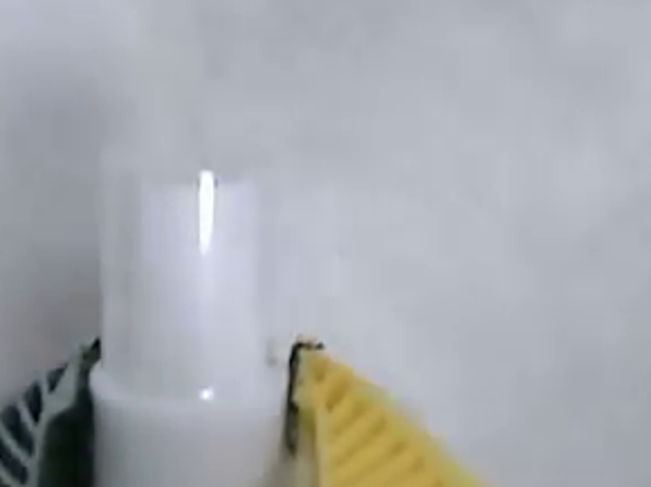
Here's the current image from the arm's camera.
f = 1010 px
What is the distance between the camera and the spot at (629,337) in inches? 5.5 in
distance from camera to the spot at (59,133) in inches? 5.5 in
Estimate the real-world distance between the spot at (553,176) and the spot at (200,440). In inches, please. 2.3 in
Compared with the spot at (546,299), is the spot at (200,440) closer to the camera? yep
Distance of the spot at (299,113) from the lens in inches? 5.5 in
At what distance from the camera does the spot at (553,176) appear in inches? 5.5 in
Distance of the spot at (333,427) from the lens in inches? 4.6 in
